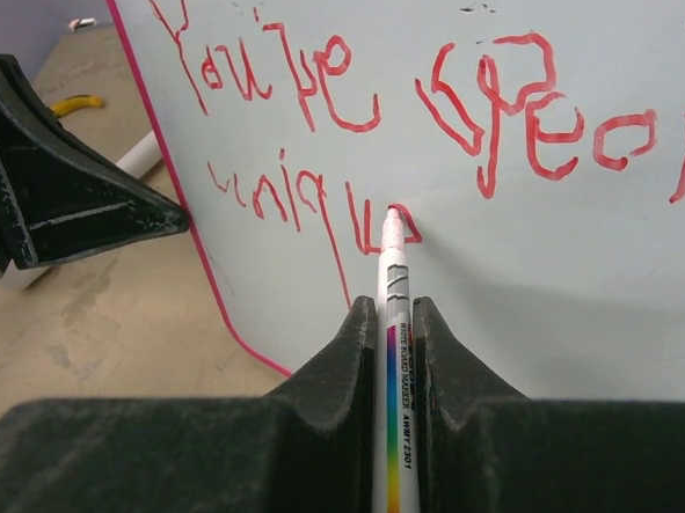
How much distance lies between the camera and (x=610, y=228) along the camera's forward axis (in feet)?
0.456

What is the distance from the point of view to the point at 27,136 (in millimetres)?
261

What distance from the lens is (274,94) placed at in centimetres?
20.8

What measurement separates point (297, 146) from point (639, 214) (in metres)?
0.136

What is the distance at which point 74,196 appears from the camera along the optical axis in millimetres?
285

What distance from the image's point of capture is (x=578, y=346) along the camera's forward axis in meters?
0.171

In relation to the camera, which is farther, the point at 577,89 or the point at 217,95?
the point at 217,95

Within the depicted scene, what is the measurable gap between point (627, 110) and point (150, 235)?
0.874 feet

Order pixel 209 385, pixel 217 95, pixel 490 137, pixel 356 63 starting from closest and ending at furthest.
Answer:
pixel 490 137
pixel 356 63
pixel 217 95
pixel 209 385

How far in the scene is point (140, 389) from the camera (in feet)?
1.393

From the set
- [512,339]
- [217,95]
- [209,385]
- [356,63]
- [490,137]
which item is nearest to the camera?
[490,137]

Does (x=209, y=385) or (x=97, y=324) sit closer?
(x=209, y=385)

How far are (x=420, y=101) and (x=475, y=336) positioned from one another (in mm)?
99

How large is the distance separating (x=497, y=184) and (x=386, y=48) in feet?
0.185

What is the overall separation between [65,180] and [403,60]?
0.204 m

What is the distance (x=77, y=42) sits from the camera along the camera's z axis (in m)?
0.764

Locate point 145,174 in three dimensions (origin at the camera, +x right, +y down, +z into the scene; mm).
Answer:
(-203, -86, 550)

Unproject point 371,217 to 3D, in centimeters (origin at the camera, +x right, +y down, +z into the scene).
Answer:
(1.2, -1.6, 20.7)

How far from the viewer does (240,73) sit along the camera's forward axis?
0.711ft

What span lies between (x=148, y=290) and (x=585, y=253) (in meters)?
0.407

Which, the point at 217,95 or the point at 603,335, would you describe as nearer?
the point at 603,335

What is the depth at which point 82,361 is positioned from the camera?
46.5cm

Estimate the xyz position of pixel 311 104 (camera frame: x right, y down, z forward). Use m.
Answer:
(-0.011, -0.058, 0.196)
